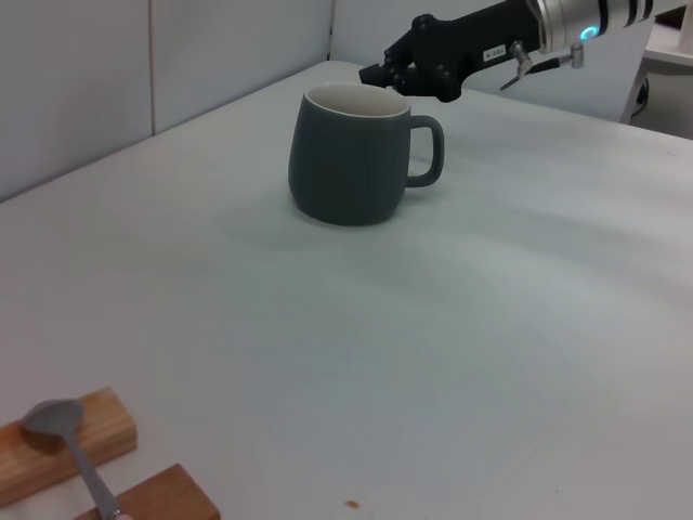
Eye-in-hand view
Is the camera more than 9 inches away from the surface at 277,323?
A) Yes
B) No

A

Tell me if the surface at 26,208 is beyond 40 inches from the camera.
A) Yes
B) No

B

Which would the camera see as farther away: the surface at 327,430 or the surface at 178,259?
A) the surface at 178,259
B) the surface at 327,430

A

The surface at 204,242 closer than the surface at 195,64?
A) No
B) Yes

B

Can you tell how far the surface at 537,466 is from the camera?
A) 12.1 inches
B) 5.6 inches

A

